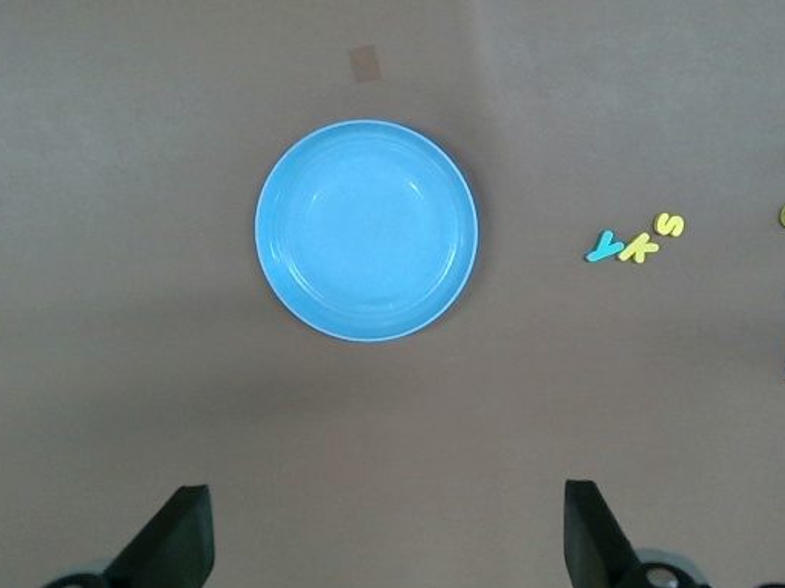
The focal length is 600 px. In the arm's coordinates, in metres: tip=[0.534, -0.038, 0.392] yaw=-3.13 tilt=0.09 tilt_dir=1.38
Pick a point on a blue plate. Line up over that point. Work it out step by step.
Blue plate: at (367, 223)
Spot straight below the gripper: (424, 263)
Gap right in the picture ≈ -0.052 m
Gap up in the picture ≈ 0.038 m
Picture right, in the arm's axes = (cos(yaw), sin(yaw)) = (cos(-3.13), sin(-3.13)) = (-1.000, -0.012)
Picture up, in the arm's axes = (-sin(yaw), cos(yaw)) = (0.012, -1.000)
Move = gap right * picture right + gap up * picture up = -0.052 * (-1.000, -0.012) + 0.038 * (0.012, -1.000) = (0.052, -0.037) m
Goal = tip + move = (0.534, -0.038) + (0.052, -0.037) = (0.586, -0.075) m
Length of the move = sqrt(0.052^2 + (-0.037)^2) = 0.064 m
Already lined up (within 0.02 m)? 0.064 >= 0.02, so no
